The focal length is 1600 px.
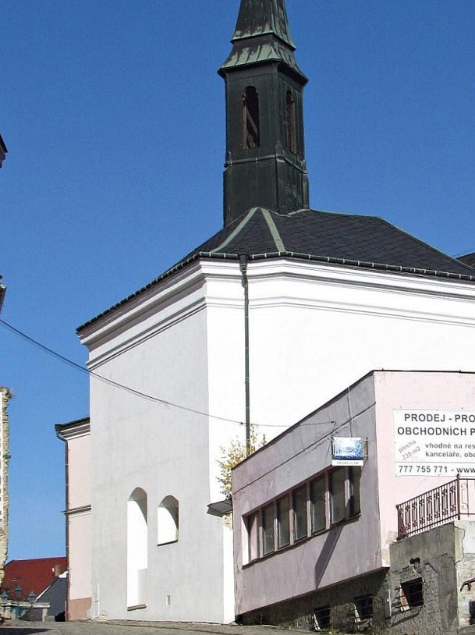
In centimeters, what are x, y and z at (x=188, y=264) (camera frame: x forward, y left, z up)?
(4352, 132, 142)

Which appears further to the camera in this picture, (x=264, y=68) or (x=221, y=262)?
(x=264, y=68)

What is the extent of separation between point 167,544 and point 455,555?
20628 millimetres

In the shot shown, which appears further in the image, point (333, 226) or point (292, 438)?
point (333, 226)

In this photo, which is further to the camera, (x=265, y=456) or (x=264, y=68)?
(x=264, y=68)

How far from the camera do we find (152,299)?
150 ft

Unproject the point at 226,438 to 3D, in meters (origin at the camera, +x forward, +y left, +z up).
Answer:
(41.84, 0.29, -3.17)

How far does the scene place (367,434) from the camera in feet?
92.1

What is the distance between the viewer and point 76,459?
57.3m

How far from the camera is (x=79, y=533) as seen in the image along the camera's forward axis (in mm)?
54400

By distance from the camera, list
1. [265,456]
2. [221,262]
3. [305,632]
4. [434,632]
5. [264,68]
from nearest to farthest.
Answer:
1. [434,632]
2. [305,632]
3. [265,456]
4. [221,262]
5. [264,68]

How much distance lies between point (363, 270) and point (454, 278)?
300cm

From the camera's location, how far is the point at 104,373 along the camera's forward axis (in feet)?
162

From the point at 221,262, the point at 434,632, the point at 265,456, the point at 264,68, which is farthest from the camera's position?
the point at 264,68

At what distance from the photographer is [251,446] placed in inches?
1637

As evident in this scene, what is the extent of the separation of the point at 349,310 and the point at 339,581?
50.8ft

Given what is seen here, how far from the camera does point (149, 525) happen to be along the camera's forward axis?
4568cm

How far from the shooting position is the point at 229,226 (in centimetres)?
4875

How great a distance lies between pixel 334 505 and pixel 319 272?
1434 centimetres

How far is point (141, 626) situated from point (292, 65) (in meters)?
22.2

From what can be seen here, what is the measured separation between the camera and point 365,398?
2825 centimetres

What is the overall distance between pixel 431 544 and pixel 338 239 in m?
22.2

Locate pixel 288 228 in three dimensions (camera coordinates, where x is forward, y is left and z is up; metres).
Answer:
(47.13, -1.51, 2.59)
